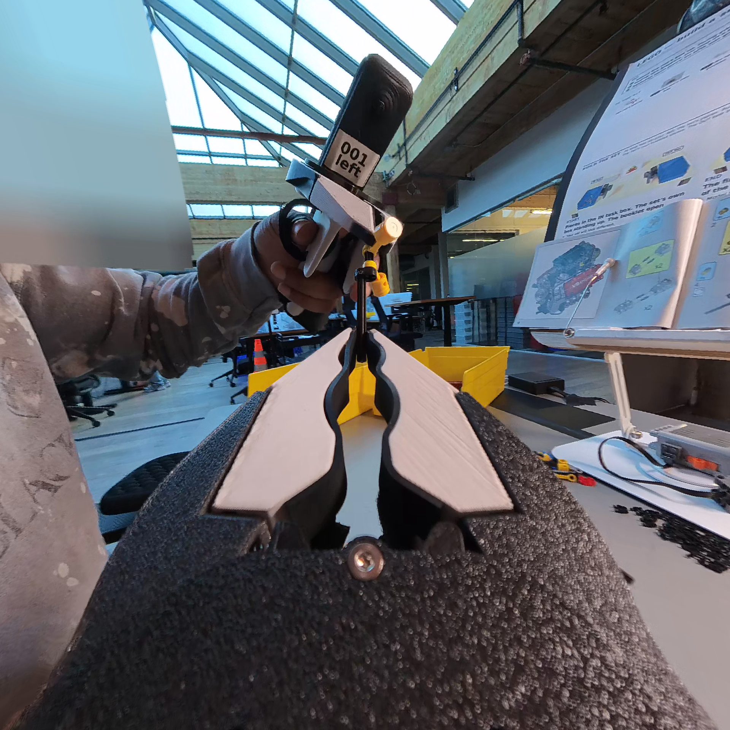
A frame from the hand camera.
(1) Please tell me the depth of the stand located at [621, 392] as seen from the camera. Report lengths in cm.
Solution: 38.0 cm
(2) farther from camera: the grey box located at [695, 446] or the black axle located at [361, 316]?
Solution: the grey box
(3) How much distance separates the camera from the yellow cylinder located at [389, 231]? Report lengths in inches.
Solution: 5.7 in
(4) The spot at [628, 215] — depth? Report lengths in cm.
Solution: 34.9 cm
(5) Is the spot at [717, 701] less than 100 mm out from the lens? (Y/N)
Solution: N
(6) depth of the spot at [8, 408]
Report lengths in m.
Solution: 0.209 m
